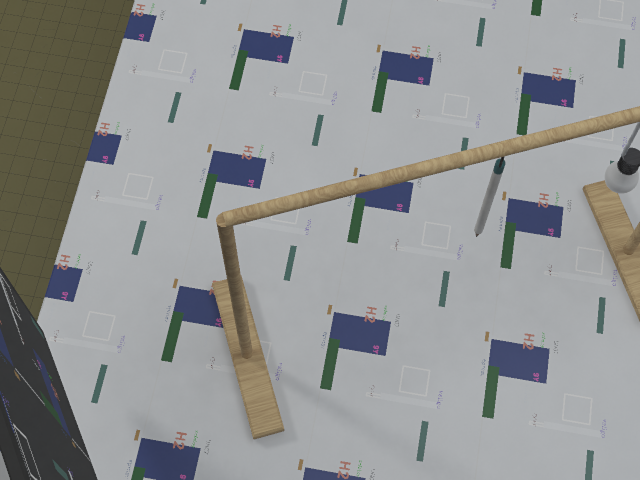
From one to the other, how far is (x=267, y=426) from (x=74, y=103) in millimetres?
1042

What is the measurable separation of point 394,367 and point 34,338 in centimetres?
34.8

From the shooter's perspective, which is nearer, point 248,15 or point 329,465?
point 329,465

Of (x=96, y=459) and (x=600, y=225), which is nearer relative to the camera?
(x=96, y=459)

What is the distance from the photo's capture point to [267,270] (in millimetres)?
1090

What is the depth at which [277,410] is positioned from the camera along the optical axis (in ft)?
3.343

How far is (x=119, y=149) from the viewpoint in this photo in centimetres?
114.5

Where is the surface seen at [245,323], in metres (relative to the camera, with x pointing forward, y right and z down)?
(0.955, -0.065, 0.073)

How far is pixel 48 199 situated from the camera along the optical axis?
1.817 m

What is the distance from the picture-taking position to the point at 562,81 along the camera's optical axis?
3.881ft

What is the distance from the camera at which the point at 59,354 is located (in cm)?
105.2

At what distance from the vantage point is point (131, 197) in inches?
44.18

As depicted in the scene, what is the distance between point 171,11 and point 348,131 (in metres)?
0.248

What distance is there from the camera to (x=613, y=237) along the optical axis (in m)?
1.094

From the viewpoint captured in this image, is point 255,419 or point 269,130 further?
point 269,130

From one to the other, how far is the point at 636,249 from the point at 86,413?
1.833 feet

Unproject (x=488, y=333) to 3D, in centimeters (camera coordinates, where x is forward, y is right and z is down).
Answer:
(106.4, 16.4, 9.1)

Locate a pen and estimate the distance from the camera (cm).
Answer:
(489, 197), 86.9 cm
